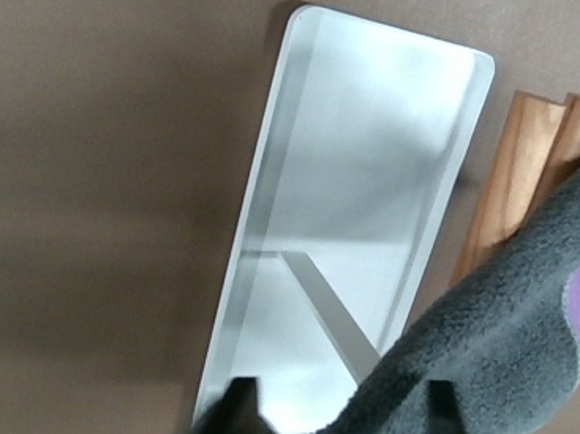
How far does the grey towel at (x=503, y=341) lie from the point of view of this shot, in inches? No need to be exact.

Roughly 7 inches.

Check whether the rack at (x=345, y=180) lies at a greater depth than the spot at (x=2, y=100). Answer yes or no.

yes

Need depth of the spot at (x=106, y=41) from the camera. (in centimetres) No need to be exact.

Approximately 24 centimetres.

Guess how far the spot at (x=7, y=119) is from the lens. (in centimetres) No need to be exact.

It's about 25 centimetres away.

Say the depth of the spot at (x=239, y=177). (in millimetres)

About 283 millimetres from the camera.

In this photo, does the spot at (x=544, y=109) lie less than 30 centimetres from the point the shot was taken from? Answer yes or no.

yes

